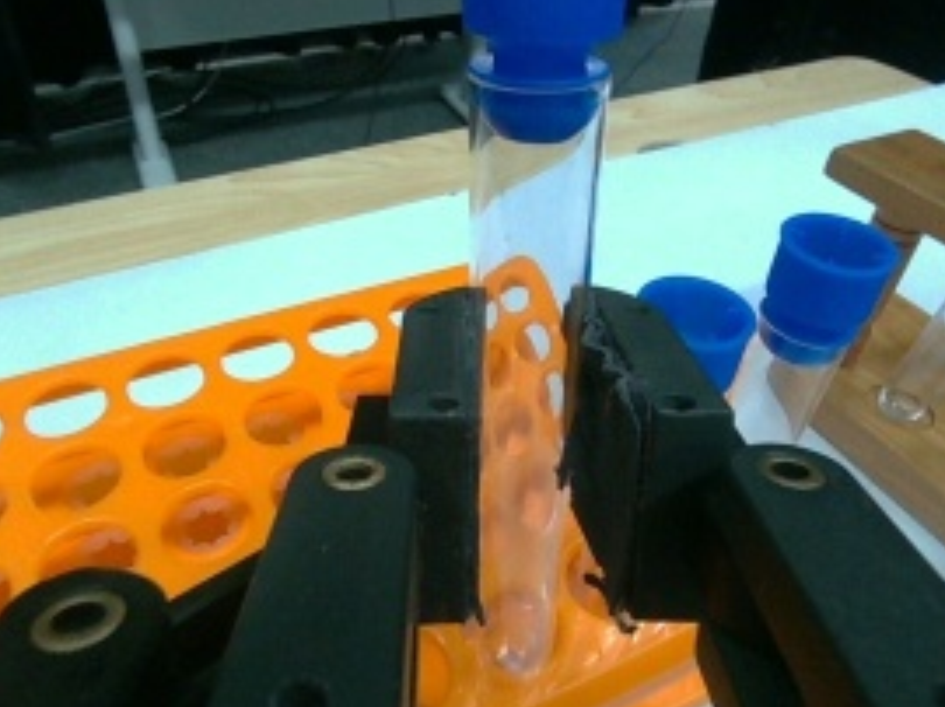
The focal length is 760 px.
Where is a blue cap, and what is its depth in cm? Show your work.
Location: (834, 264)
Endpoints: (807, 362), (847, 217)
Apparent size = sqrt((847 - 807)^2 + (362 - 217)^2) = 150 px
True size ≈ 2.2 cm
Depth = focal length * true size / apparent size = 760 * 2.2 / 150 = 11.1 cm
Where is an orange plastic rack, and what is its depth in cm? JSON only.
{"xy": [103, 460], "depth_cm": 16.7}
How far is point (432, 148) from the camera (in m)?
0.432
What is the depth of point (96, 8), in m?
1.867
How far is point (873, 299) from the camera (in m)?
0.109
